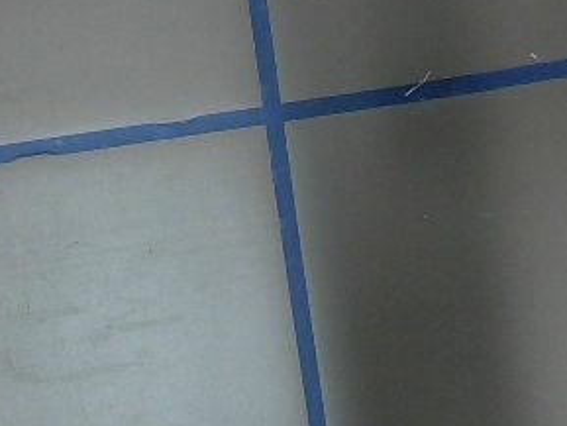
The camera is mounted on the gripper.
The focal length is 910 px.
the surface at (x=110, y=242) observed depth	50 cm
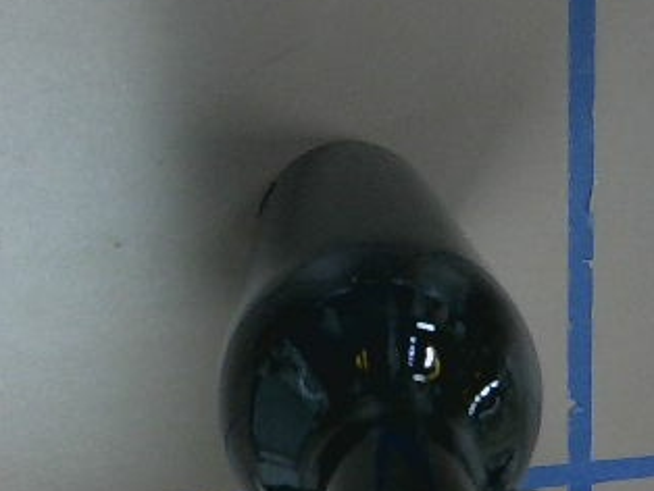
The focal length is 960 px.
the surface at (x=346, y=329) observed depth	20 cm
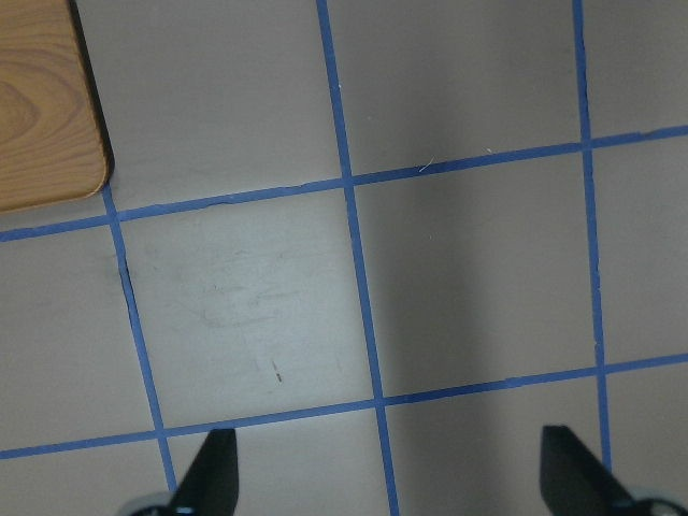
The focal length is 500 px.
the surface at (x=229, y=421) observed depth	54 cm
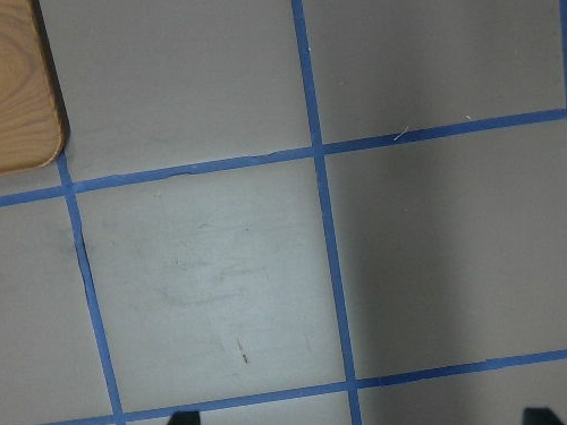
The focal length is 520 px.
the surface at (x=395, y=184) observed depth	50 cm
